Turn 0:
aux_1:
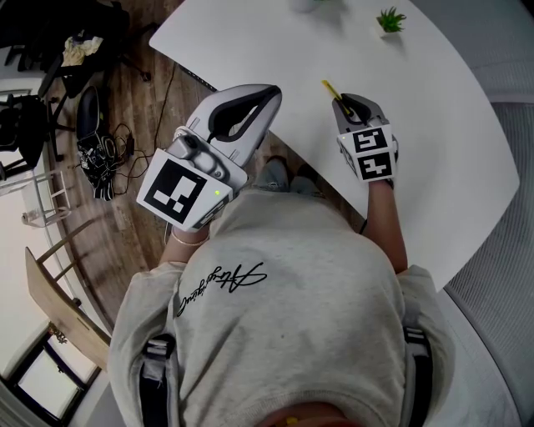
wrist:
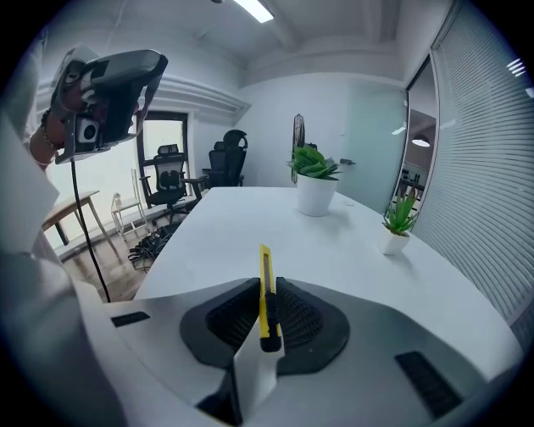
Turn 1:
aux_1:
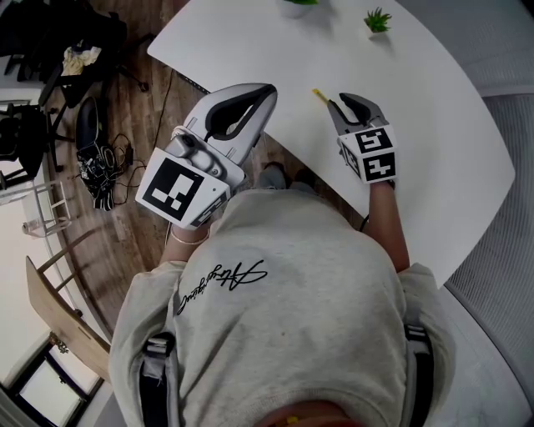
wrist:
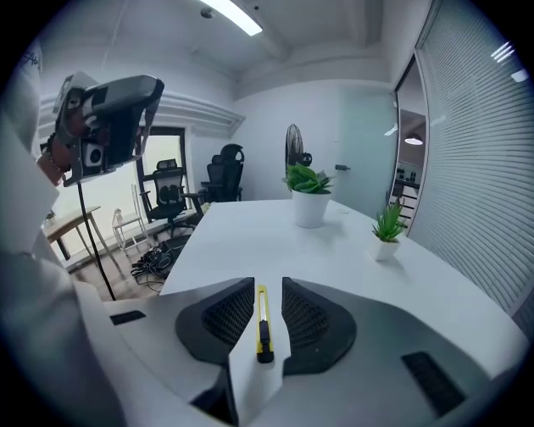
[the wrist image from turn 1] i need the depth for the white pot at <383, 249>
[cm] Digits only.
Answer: 18.9
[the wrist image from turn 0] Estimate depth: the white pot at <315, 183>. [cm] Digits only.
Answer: 27.3
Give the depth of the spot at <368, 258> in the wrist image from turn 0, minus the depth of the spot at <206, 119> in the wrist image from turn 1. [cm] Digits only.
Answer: -196.8
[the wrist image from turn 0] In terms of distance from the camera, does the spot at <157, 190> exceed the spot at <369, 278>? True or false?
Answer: True
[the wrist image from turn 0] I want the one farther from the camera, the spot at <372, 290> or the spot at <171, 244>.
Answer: spot at <171, 244>
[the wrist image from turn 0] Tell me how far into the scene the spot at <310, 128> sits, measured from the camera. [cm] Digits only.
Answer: 181.1
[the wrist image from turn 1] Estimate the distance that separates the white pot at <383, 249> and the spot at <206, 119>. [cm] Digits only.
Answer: 317.3
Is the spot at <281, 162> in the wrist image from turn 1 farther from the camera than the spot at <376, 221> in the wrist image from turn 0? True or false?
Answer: True
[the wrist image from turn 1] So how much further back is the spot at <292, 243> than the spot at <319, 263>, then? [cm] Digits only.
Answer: 6.5
